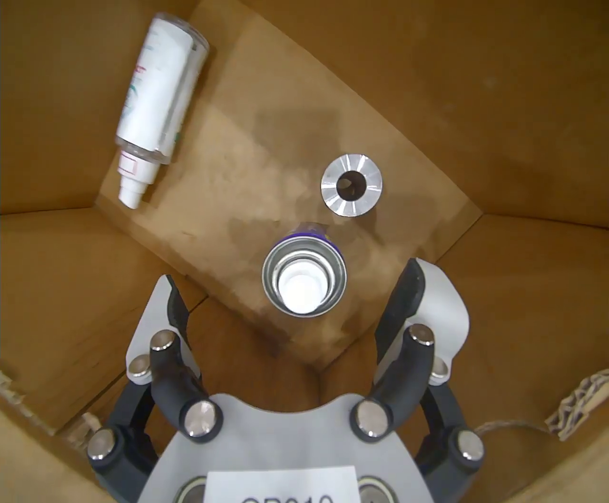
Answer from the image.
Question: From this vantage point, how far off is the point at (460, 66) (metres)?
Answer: 0.090 metres

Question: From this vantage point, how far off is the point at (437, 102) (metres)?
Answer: 0.118 metres

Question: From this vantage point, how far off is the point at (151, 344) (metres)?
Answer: 0.076 metres

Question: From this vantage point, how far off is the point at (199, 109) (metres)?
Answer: 0.189 metres

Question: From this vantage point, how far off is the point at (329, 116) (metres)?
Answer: 0.180 metres

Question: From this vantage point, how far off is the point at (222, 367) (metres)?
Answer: 0.175 metres

